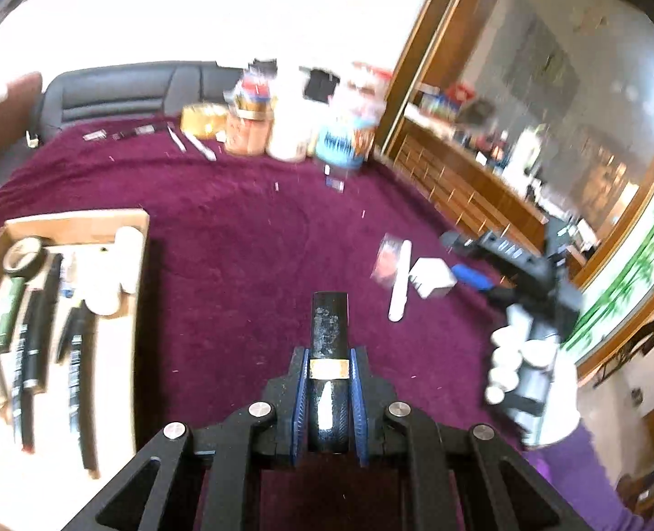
What distance separates the black gold-banded tube located at 329,341 from the camera? Give it in centimeters.
Answer:
11.1 cm
How far is the table located at 243,260 from where the picture was taken? Give it in centimeters.
Answer:
28.4 cm
depth from camera for point 213,409
Give it in centimeters.
Answer:
16.7 cm
Point 374,331 and point 486,114: which of them is farther from the lens?
Answer:
point 486,114
farther from camera: point 157,490 or point 108,180?
Answer:
point 108,180
Point 359,377 — depth? Give it in centimeters.
Answer:
9.3 cm
camera to point 94,355 distance pls
Give it in centimeters.
Answer:
15.1 cm
